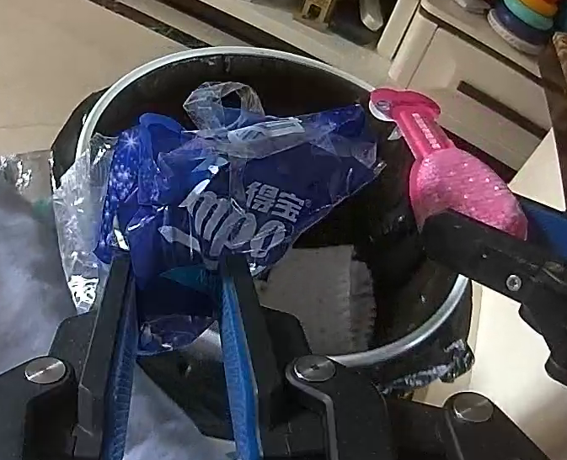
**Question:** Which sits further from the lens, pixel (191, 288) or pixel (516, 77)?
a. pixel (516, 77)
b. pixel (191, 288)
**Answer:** a. pixel (516, 77)

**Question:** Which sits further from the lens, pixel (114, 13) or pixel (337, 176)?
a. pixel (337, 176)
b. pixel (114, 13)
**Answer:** b. pixel (114, 13)

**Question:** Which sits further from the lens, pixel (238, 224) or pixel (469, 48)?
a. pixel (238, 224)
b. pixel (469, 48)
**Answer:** b. pixel (469, 48)

